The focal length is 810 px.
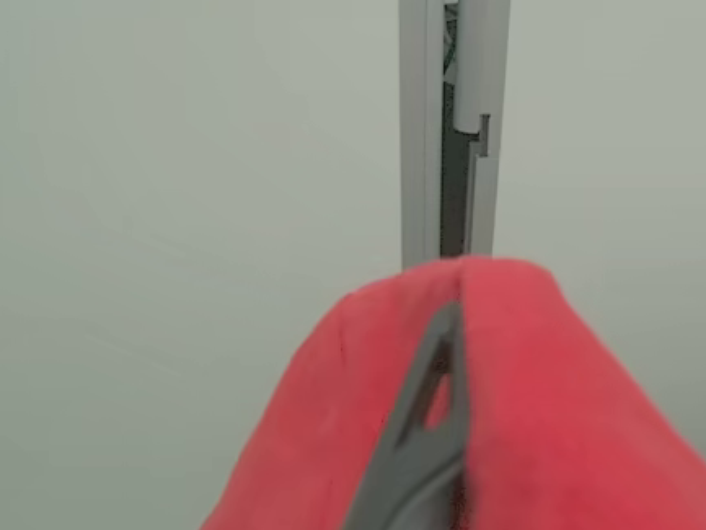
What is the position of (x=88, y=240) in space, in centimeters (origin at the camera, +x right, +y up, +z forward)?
(-17.8, 1.6, 58.3)

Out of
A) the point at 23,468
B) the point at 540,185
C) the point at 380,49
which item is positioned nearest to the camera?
the point at 380,49

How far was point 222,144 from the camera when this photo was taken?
56.2 centimetres

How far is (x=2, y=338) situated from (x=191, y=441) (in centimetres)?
16.3

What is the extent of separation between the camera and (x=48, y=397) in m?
0.64

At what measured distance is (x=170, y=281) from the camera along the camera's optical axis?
1.987 feet

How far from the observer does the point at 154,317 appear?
2.030 ft

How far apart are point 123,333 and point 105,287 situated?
0.132ft

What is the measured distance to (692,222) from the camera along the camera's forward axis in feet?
2.09

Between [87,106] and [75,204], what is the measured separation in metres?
0.07

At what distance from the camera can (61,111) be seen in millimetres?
539

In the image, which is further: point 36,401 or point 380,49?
point 36,401

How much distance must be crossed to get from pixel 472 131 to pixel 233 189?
0.570ft

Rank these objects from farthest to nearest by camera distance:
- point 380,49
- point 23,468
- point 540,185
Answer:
1. point 23,468
2. point 540,185
3. point 380,49

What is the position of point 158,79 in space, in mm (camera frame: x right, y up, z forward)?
(-121, 118, 536)

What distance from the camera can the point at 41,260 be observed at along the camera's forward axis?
0.59 meters

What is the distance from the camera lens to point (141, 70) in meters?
0.53

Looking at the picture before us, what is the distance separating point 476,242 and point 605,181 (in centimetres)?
11.3

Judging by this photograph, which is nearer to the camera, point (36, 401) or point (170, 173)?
point (170, 173)

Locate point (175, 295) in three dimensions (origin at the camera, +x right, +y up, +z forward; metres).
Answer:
(-0.128, -0.023, 0.613)

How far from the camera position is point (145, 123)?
1.800 feet

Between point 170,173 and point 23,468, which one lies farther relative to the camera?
point 23,468

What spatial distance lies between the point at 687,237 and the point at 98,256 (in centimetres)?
46.0
